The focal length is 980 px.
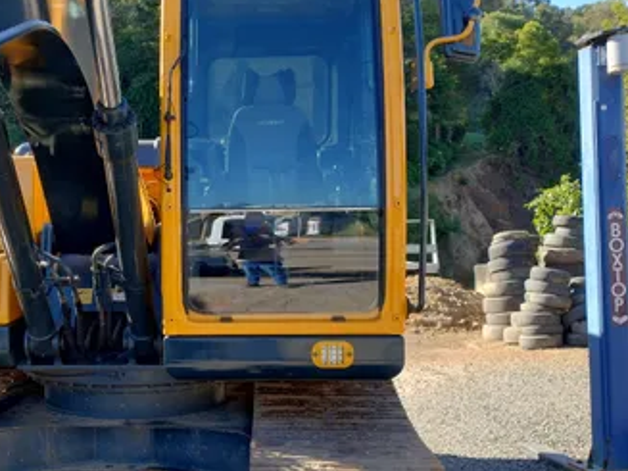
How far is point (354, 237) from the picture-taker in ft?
14.1

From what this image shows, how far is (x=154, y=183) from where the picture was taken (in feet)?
19.1

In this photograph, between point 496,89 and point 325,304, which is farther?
point 496,89

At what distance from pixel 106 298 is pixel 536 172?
41492mm

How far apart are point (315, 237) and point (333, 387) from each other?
3.18 ft

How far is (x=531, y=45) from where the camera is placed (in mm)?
44058

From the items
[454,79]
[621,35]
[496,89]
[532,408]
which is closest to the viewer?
[621,35]

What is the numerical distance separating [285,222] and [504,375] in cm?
758

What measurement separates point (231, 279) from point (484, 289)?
436 inches

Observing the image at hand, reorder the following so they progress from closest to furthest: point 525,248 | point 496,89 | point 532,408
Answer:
point 532,408 < point 525,248 < point 496,89

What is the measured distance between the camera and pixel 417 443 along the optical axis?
160 inches

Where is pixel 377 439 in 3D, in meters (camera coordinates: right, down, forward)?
(0.26, 0.84, 4.09)

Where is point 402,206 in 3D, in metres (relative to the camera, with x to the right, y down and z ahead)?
(0.37, -0.12, 4.27)

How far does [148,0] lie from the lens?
92.7ft

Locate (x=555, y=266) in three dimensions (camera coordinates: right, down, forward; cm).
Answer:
(328, 43, 1387)

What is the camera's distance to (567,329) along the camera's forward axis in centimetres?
1339

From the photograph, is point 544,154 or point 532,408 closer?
point 532,408

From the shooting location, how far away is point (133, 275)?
4.57m

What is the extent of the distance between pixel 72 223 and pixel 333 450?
77.5 inches

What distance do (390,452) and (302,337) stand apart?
64 cm

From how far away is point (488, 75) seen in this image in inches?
1953

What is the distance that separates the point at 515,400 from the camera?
9.64m
